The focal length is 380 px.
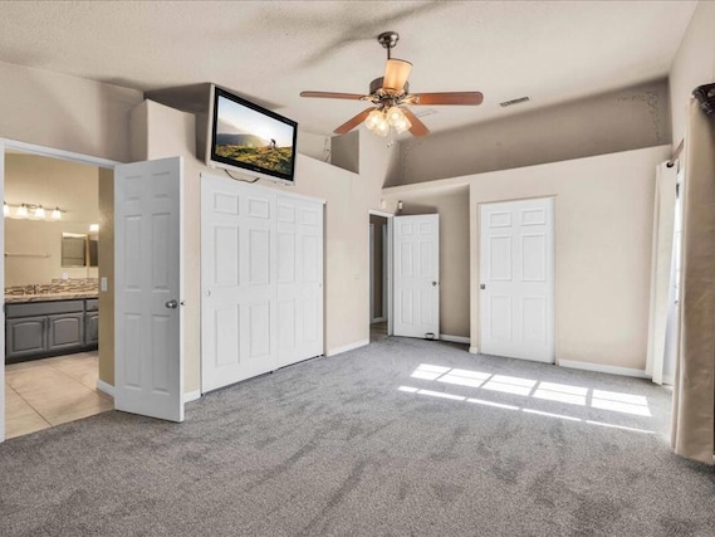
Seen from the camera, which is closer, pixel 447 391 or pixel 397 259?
pixel 447 391

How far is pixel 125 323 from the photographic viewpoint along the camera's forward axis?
331 cm

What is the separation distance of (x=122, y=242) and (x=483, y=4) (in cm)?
352

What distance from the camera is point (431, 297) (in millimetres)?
6304

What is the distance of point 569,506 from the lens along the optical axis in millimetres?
2009

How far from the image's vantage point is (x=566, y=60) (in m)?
3.77

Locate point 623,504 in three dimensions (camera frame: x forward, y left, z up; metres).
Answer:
(2.03, -1.42, -1.26)

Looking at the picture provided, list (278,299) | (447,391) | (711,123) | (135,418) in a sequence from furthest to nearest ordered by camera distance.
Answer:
(278,299) → (447,391) → (135,418) → (711,123)

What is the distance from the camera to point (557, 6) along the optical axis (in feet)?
9.46

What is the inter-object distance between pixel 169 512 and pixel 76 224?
19.1ft

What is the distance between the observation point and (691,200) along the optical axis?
244 centimetres

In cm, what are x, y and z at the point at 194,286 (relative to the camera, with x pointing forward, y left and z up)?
(366, 160, -17)

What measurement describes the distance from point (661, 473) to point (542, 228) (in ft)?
10.4

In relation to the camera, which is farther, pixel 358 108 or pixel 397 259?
pixel 397 259

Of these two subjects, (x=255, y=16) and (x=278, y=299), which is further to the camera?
(x=278, y=299)

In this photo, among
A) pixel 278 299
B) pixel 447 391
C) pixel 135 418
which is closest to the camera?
pixel 135 418

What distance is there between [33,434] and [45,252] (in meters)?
4.00

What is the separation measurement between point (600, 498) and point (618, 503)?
9 centimetres

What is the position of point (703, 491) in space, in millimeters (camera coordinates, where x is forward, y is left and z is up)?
(2143, -1949, -1255)

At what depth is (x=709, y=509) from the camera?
6.52ft

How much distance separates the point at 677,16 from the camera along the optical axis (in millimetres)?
3100

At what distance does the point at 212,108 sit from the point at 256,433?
290 centimetres

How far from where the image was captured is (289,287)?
4724 mm
